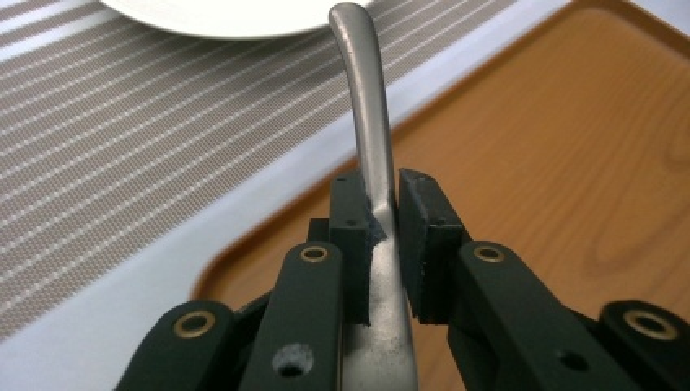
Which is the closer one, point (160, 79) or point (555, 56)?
point (160, 79)

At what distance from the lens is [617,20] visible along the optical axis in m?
0.274

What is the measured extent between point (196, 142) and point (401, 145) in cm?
11.5

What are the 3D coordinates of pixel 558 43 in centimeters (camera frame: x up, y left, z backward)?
(11.3, -15.8, -25.8)

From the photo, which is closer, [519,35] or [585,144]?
[585,144]

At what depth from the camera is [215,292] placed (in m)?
0.155

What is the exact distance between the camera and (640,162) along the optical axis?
0.216 metres

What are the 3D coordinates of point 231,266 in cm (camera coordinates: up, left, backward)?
(-3.2, 5.2, -16.1)

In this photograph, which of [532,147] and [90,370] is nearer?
[90,370]

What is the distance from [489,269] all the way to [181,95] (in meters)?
0.201

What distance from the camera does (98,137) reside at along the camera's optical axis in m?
0.190

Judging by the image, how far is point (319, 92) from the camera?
0.220 meters

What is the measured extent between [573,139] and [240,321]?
231mm

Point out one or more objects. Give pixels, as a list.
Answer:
- metal utensil handle (370, 139)

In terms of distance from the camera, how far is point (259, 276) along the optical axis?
16.3cm

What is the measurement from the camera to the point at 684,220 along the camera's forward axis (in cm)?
20.0

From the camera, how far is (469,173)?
0.200m

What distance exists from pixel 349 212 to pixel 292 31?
14.4cm
